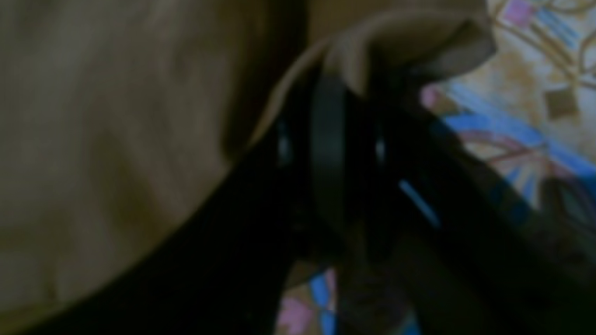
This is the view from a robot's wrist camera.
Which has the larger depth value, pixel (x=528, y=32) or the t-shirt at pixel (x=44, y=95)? Probably the t-shirt at pixel (x=44, y=95).
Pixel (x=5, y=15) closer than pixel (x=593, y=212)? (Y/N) N
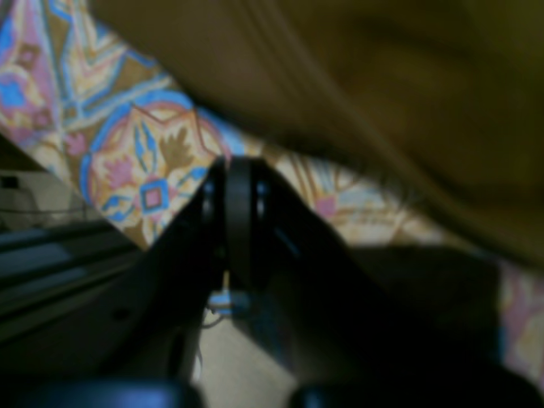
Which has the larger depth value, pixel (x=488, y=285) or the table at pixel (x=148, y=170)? Probably the table at pixel (x=148, y=170).
